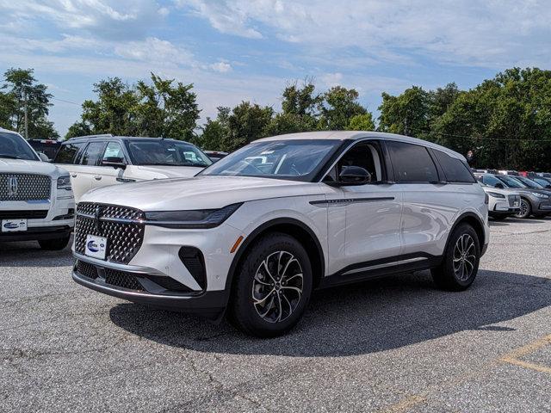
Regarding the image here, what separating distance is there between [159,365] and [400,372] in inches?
63.7

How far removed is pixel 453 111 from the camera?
220 feet

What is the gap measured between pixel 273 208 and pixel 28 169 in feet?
15.5

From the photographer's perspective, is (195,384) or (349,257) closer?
(195,384)

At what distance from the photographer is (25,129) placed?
68.0 m

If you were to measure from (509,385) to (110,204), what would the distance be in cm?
308

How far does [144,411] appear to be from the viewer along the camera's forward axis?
306 centimetres

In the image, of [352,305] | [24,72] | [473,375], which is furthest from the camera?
[24,72]

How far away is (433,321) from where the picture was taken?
511 centimetres

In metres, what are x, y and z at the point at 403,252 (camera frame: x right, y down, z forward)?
(1.28, 0.46, 5.63)

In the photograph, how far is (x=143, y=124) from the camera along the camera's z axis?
4359 centimetres

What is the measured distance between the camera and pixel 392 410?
3184 mm

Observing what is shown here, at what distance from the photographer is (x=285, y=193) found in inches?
179

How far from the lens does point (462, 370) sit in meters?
3.85

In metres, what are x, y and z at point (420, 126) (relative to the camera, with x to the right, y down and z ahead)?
(19.45, -10.80, 75.31)

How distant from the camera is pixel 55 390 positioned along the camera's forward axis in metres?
3.31

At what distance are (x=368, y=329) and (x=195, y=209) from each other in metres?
1.85

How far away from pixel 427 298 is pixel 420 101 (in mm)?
73079

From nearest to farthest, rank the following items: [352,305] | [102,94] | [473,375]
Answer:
[473,375], [352,305], [102,94]

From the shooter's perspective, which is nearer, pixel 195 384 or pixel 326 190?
pixel 195 384

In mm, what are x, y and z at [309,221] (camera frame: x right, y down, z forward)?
(281, 124, 4637)

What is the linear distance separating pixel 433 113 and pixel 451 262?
74.5 m

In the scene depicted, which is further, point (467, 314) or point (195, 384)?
point (467, 314)
